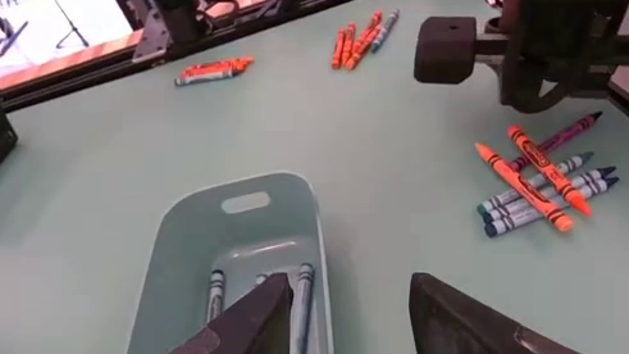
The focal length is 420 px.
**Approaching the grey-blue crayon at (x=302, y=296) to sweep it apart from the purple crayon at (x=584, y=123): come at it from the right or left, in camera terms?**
Right.

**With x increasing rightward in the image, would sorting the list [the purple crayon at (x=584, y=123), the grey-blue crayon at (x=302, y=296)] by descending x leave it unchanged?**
Yes.

